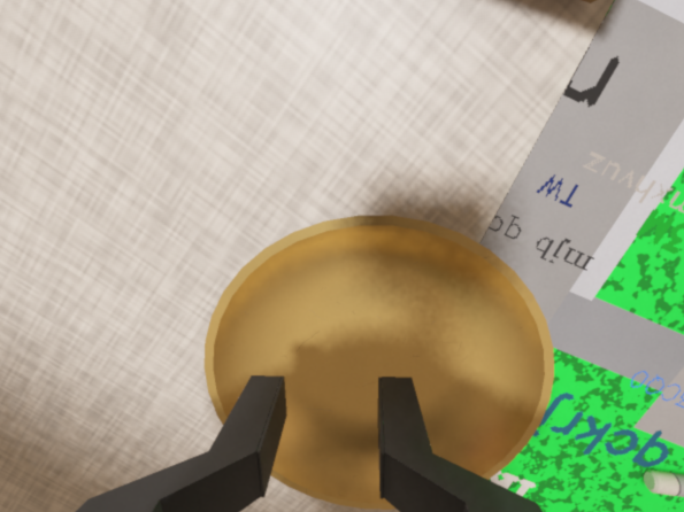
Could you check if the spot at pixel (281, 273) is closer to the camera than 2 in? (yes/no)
No
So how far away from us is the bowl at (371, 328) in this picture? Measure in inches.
5.9
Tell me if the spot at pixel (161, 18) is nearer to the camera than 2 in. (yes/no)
No
